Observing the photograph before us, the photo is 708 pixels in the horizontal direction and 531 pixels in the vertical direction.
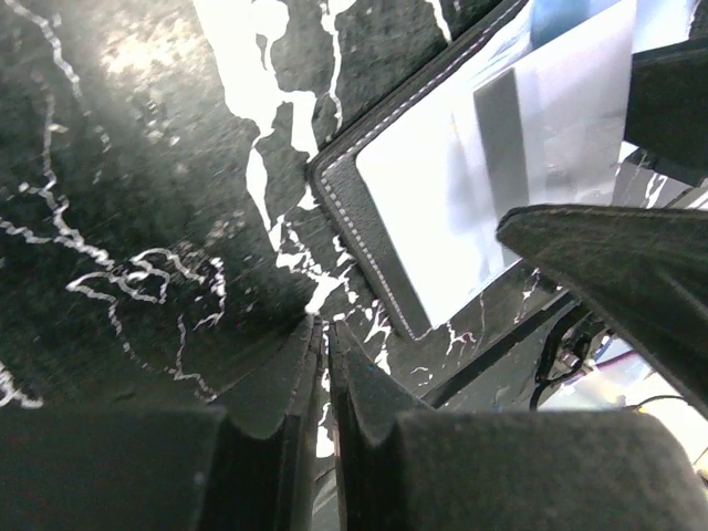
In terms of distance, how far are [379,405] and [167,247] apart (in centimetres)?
5.7

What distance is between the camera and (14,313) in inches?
3.44

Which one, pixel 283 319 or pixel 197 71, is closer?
pixel 197 71

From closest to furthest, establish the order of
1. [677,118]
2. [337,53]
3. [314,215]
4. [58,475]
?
[58,475] → [337,53] → [314,215] → [677,118]

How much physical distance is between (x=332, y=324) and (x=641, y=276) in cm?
8.7

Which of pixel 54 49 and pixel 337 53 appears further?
pixel 337 53

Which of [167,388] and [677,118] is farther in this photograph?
[677,118]

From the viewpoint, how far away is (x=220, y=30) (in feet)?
0.28

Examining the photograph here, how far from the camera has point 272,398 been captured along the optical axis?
0.08 m

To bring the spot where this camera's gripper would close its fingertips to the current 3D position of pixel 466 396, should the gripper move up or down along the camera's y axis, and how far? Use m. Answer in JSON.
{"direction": "down", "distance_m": 0.061}

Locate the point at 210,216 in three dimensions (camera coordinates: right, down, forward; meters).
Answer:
(-0.032, -0.011, 0.105)

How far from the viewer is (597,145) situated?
166 mm

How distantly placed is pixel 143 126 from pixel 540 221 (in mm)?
96

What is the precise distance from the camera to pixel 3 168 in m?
0.07

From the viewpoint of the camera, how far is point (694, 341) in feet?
0.43

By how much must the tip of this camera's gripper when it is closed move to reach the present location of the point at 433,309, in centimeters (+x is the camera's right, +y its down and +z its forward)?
(3.9, -0.3, 3.1)

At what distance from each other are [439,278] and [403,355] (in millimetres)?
47

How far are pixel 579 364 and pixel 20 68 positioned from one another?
35.9 centimetres

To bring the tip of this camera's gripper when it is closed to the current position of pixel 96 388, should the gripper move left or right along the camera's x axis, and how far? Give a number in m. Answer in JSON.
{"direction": "left", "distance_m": 0.051}

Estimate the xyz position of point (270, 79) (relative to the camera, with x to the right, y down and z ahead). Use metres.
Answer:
(-0.017, -0.038, 0.097)

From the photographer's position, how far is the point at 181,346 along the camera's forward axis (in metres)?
0.12

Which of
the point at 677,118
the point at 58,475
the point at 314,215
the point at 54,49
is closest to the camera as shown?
the point at 58,475

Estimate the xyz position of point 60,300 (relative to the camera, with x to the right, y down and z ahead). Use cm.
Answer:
(-5.9, 0.7, 9.2)

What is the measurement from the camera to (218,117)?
9.4 cm

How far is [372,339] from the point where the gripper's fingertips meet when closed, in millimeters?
34

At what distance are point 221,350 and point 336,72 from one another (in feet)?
0.25

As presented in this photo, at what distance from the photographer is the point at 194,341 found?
0.398ft
